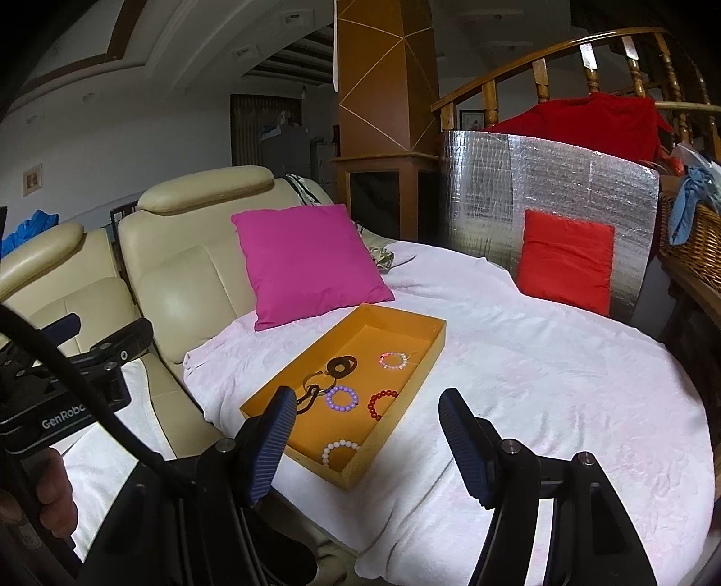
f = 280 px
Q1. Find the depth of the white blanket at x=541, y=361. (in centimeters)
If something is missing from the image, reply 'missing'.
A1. 49.9

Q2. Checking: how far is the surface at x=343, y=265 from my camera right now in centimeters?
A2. 76.3

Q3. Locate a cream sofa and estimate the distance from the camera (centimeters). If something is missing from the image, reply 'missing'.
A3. x=180, y=271, 64.8 centimeters

